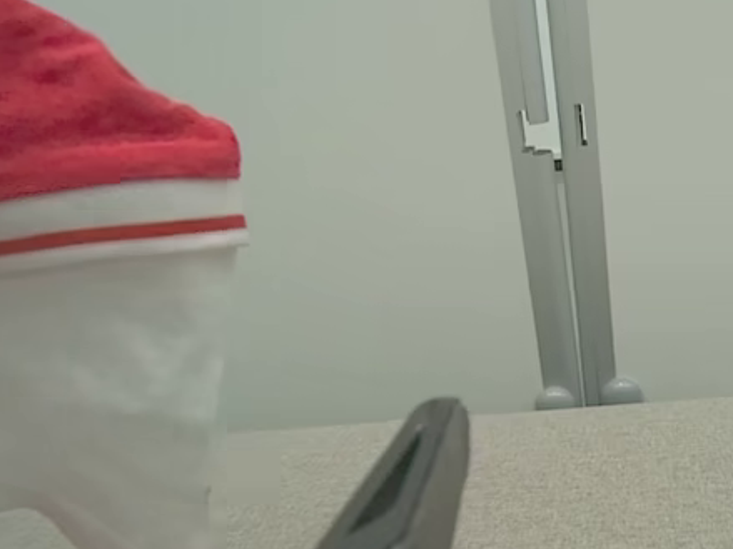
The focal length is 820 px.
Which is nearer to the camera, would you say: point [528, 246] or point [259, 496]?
Point [259, 496]
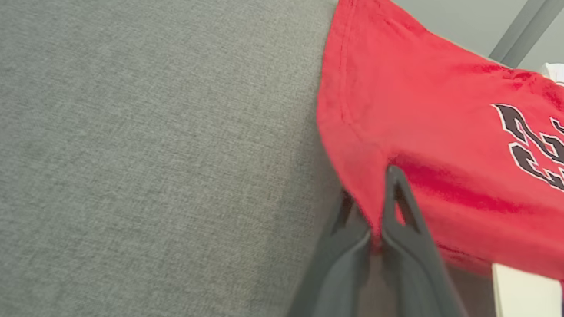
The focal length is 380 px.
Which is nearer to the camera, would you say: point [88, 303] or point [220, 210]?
Point [88, 303]
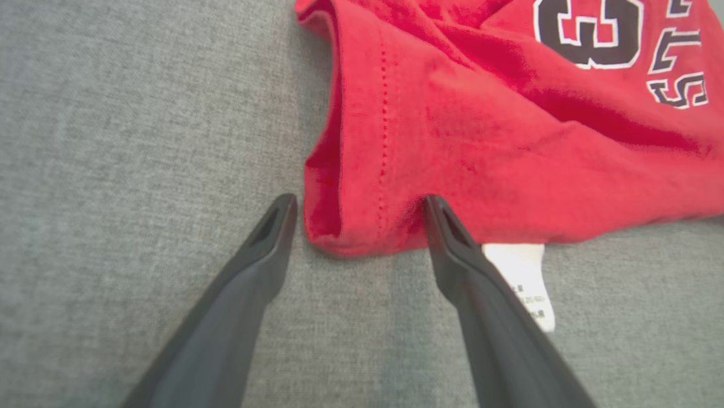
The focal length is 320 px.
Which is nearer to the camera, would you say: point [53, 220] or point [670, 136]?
Point [53, 220]
